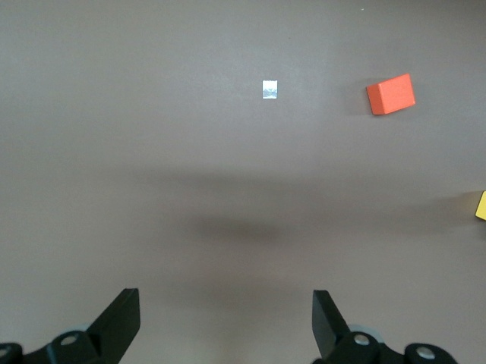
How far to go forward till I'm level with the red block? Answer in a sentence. The fingertips would draw level with the red block after a forward move of 305 mm.
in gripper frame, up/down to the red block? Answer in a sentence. On the wrist cam picture, the red block is away from where the fingers aim, vertically, by 176 mm up.
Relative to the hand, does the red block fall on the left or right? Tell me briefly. Measured against the claw, the red block lies right.
